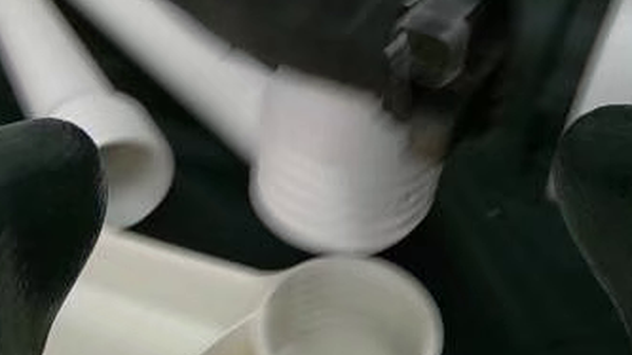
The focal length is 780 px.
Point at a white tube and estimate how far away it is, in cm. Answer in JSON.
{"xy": [55, 76], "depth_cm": 35.8}
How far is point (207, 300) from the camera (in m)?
0.27
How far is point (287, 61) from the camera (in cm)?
16.3
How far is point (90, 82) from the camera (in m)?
0.35
